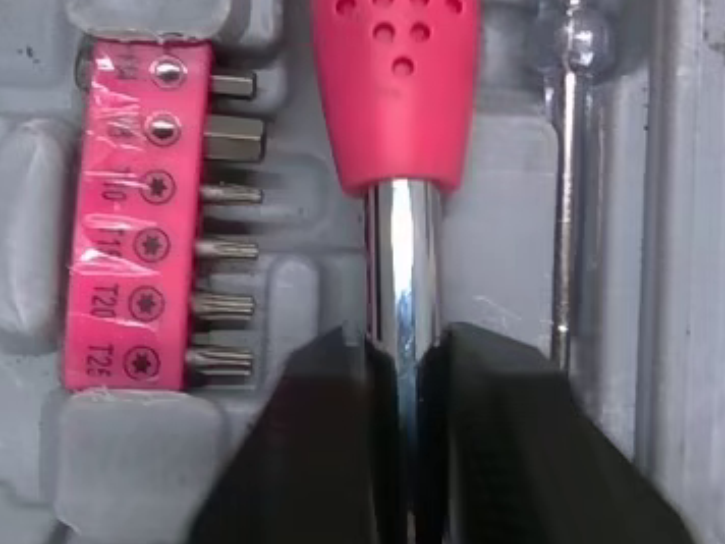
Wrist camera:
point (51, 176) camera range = 106 mm
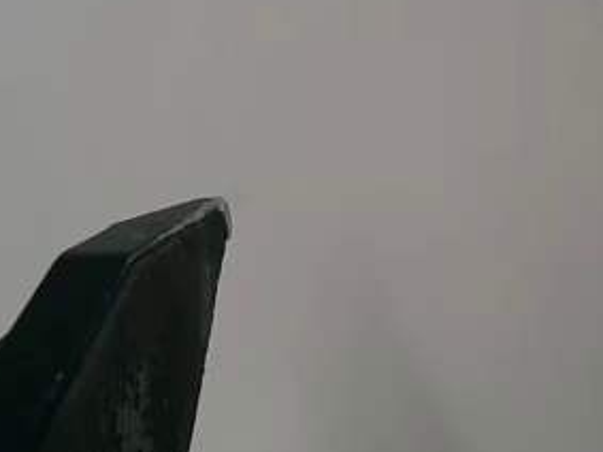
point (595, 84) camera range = 205 mm
